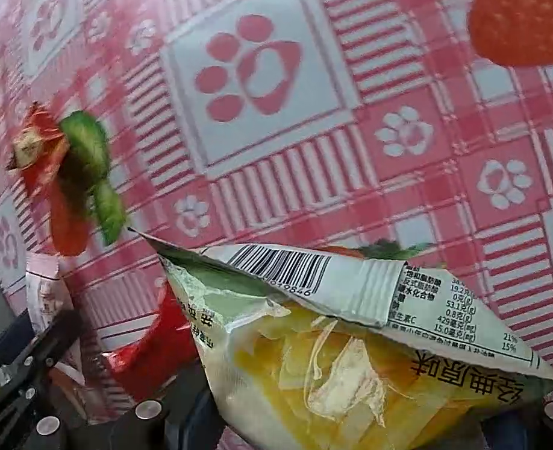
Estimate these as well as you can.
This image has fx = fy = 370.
Between the point at (214, 98) and the point at (372, 435), the greater distance from the camera belongs to the point at (214, 98).
From the viewpoint, the point at (159, 2) is farther than the point at (358, 77) by approximately three centimetres.
The distance from the point at (159, 2) to the point at (523, 320) is twenty centimetres.
Taking depth into account, the point at (214, 98) and the point at (372, 435) are thirteen centimetres apart.
